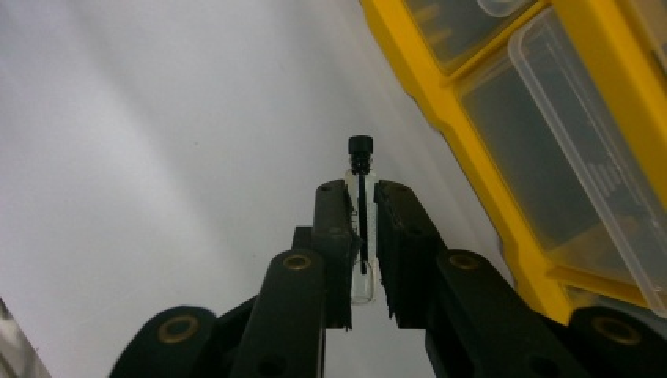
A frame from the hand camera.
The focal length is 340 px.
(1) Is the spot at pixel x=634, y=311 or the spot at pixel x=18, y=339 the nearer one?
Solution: spot at pixel x=634, y=311
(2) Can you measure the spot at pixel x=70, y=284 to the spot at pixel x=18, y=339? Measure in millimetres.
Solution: 38
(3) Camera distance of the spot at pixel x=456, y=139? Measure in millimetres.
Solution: 191
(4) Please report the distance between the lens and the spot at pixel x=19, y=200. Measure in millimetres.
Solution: 188
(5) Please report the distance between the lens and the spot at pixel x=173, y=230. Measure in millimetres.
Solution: 195
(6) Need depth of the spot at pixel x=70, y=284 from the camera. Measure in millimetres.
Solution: 188
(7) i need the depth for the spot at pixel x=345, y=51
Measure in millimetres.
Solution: 210
